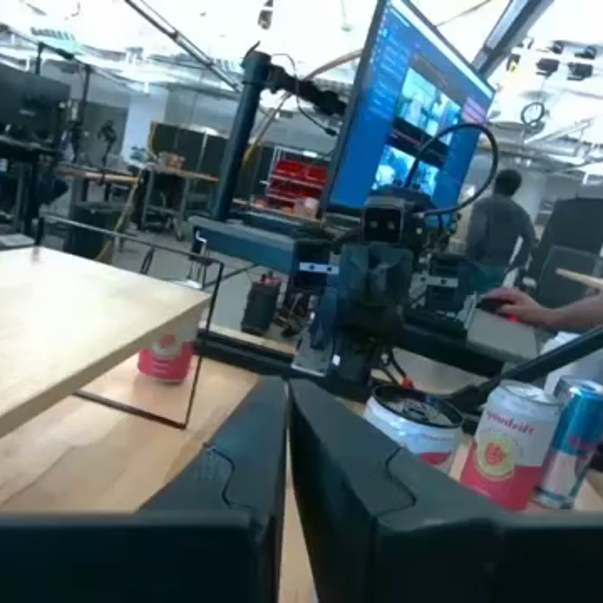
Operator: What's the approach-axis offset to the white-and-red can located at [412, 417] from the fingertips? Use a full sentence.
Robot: Along the gripper's pointing direction, the white-and-red can located at [412, 417] lies ahead of the fingertips by 6.7 in.
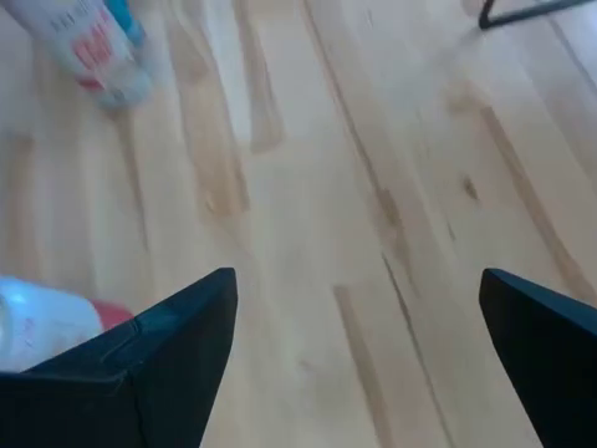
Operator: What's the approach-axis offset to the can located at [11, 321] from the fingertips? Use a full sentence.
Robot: Along the gripper's pointing direction, the can located at [11, 321] lies ahead of the fingertips by 2.6 in.
